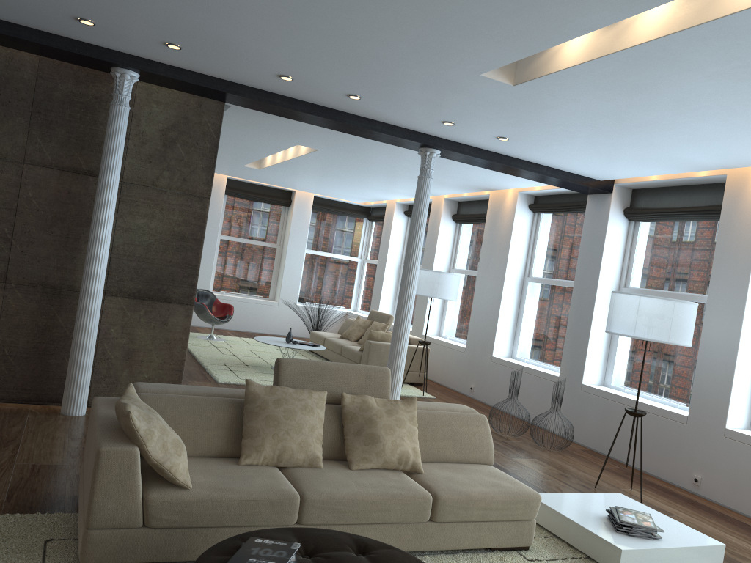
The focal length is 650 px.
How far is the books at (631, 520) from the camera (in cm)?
418.9
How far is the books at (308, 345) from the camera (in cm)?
928.8
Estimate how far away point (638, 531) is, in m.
4.180
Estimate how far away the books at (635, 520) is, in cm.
418.5
